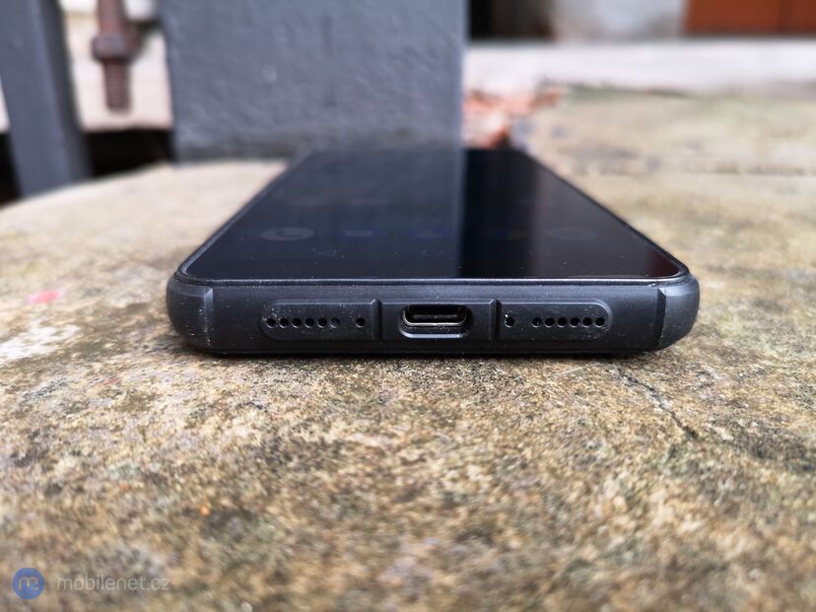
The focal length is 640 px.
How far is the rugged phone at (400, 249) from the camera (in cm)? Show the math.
Opposite edges: (170, 278), (697, 278)
True size across the line of sight ≈ 13.2 cm
Size in the image = 697 - 170 = 527 px
Distance from the camera = focal length * true size / size in the image = 640 * 13.2 / 527 = 16.0 cm
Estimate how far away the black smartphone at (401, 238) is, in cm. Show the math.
Opposite edges: (167, 283), (699, 283)
True size across the line of sight ≈ 13.3 cm
Size in the image = 699 - 167 = 532 px
Distance from the camera = focal length * true size / size in the image = 640 * 13.3 / 532 = 16.0 cm
